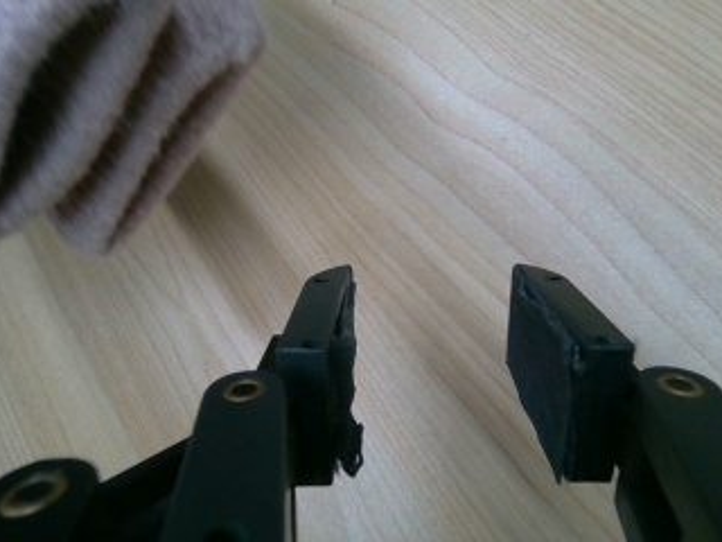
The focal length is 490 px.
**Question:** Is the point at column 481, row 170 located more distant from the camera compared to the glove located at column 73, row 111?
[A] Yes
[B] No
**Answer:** A

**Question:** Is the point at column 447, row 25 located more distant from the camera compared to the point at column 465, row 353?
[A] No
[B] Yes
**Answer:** B

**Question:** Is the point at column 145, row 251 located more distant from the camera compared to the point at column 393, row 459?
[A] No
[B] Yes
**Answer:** B

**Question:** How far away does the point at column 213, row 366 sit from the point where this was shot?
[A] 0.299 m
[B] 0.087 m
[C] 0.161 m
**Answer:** C

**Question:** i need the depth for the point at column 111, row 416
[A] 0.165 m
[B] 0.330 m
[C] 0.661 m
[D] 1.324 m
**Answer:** A

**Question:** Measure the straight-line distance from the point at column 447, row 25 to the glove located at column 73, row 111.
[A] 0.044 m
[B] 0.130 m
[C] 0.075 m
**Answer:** B

